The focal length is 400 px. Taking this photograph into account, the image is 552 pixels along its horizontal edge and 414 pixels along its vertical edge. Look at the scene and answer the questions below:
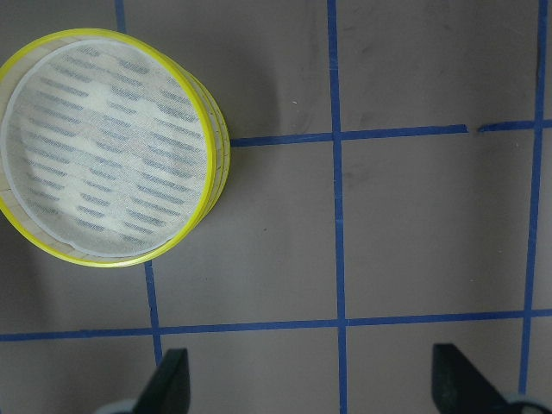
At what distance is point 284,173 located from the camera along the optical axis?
18.99 inches

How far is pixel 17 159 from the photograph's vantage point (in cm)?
39.5

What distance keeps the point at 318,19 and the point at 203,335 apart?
414mm

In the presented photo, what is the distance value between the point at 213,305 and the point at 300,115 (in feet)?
0.869

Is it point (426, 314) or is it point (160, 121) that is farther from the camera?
point (426, 314)

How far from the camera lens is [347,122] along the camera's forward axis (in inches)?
18.50

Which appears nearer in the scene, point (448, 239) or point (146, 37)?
point (146, 37)

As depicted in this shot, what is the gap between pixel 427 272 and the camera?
19.72 inches

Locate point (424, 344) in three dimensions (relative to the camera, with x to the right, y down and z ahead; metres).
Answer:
(0.187, 0.183, 0.519)

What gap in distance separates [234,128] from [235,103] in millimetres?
29

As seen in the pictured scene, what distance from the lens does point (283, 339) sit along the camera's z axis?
20.53 inches

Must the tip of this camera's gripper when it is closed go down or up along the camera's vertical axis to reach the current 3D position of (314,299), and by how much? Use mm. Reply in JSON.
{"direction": "down", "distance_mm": 62}

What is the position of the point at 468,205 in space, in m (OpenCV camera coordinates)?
(0.228, 0.001, 0.485)

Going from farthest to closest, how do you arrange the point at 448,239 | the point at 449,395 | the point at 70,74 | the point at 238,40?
1. the point at 448,239
2. the point at 238,40
3. the point at 70,74
4. the point at 449,395

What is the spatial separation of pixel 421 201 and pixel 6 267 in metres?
0.533

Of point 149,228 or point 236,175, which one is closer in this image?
point 149,228

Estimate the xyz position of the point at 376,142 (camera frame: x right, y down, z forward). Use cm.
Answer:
(11.3, -7.3, 47.3)

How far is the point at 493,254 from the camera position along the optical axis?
495 mm

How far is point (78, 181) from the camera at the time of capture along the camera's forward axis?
40.1cm

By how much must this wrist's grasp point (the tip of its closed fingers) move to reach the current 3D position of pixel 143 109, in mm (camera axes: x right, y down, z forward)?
(-145, -153, 228)

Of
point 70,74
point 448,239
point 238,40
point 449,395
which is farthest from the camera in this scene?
point 448,239

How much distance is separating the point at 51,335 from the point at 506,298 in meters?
0.595

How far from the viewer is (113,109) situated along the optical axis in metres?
0.389

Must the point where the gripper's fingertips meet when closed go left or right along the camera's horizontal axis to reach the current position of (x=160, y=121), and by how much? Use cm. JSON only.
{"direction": "left", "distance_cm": 12.8}

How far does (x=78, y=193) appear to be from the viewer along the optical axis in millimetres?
404

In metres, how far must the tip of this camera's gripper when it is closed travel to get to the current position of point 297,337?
0.379

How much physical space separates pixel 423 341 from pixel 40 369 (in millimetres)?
514
